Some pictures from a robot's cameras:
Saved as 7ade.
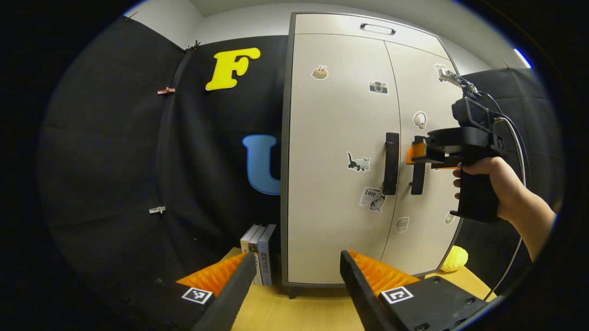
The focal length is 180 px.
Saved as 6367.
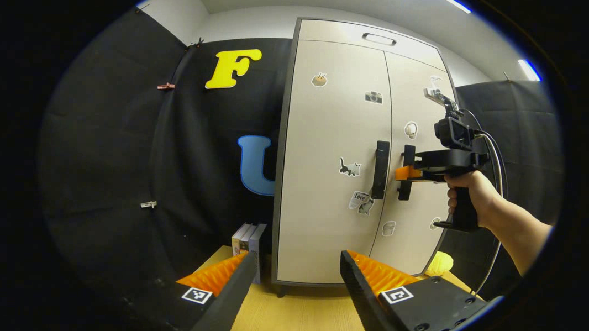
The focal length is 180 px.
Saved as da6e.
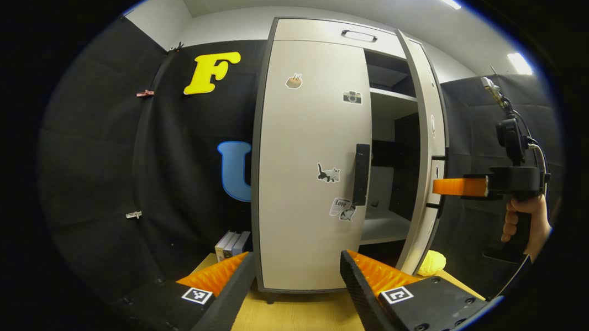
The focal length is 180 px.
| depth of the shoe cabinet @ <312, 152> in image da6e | 37.9 centimeters |
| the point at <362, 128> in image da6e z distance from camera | 37.8 centimeters |
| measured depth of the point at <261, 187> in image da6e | 38.2 centimeters |
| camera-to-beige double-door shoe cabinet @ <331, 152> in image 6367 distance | 39.5 centimeters |
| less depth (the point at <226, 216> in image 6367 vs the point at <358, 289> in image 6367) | the point at <358, 289> in image 6367 |
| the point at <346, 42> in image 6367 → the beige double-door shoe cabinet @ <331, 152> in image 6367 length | 38.9 centimeters |
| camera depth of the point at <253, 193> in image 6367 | 81.9 centimeters |
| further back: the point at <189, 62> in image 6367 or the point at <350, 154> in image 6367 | the point at <189, 62> in image 6367 |
